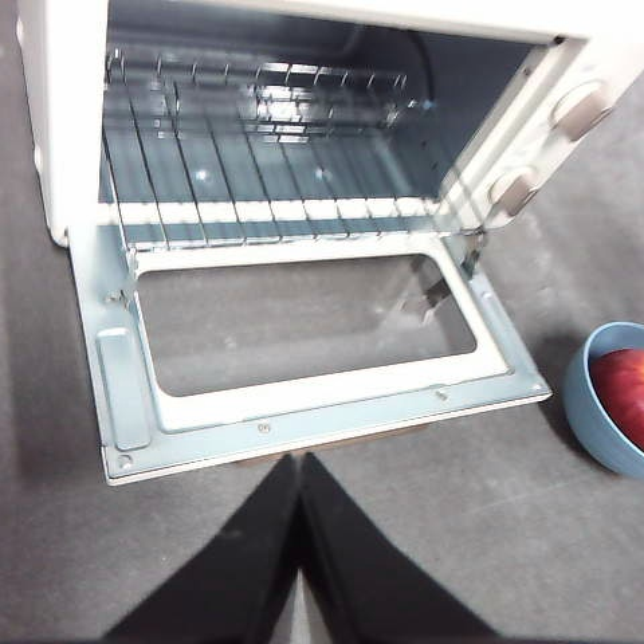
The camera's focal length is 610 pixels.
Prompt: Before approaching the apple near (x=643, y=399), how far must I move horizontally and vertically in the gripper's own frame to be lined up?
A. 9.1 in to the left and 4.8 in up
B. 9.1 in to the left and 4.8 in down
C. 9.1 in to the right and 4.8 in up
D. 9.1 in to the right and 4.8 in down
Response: D

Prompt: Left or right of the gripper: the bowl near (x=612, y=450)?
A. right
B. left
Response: A

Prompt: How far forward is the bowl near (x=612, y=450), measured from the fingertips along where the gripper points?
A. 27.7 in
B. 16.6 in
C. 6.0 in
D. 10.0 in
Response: D

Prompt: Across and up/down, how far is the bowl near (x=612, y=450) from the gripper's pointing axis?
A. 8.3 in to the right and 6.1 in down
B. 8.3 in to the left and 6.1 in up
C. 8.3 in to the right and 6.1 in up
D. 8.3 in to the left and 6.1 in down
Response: A

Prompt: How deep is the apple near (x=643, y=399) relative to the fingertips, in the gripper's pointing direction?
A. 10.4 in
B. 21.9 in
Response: A

